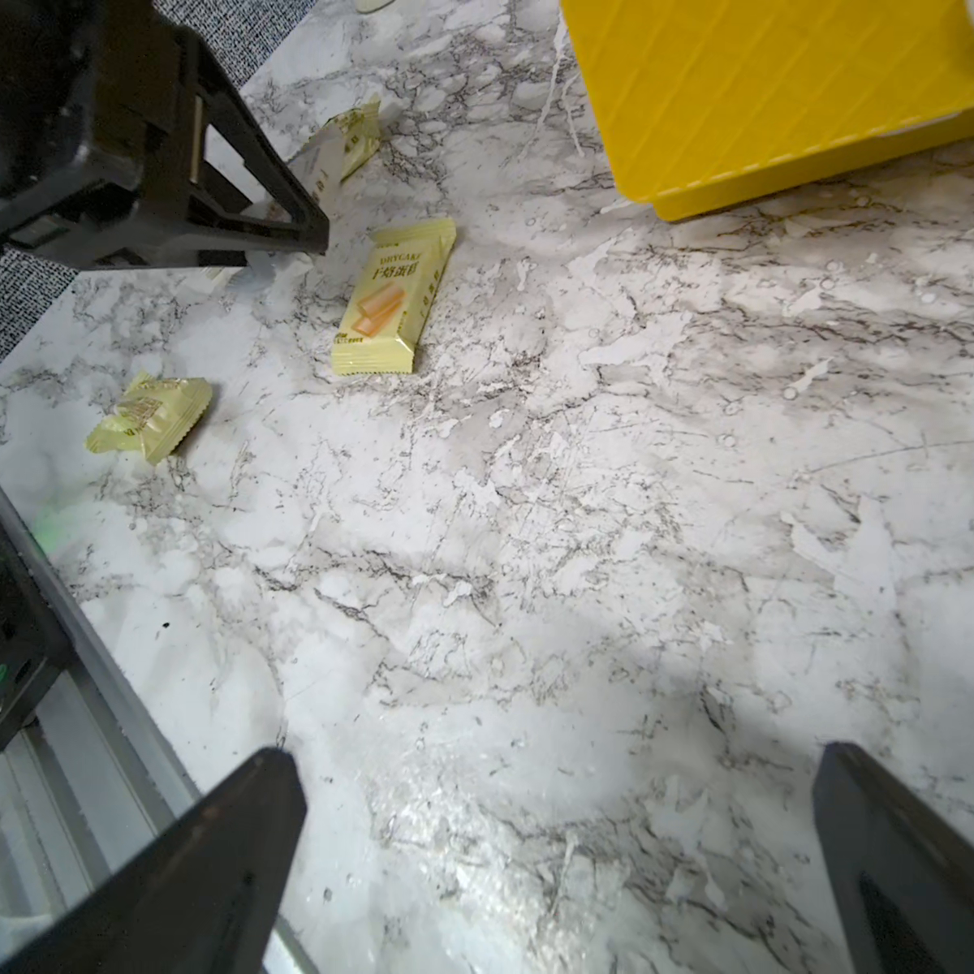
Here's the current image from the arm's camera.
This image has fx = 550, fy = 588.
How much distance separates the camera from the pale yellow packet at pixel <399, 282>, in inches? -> 11.5 inches
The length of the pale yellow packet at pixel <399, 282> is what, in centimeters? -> 8.5 centimeters
